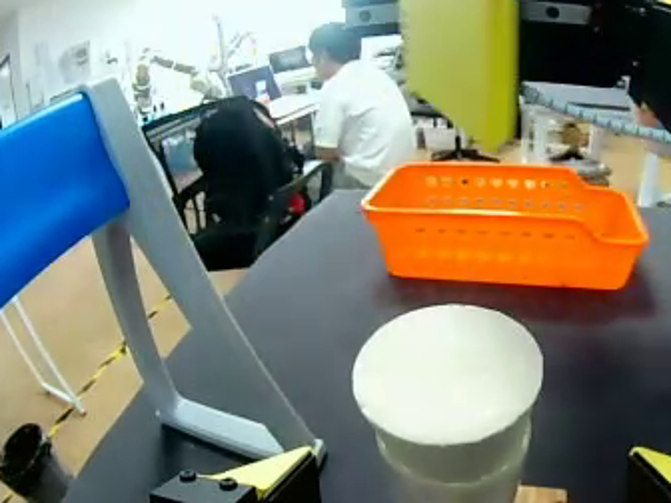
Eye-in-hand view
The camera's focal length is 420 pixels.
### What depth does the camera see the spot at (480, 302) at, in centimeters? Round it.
approx. 40 centimeters

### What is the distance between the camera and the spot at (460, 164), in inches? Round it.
approx. 20 inches

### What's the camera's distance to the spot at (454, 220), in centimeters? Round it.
approx. 39 centimeters

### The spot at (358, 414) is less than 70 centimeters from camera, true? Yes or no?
yes

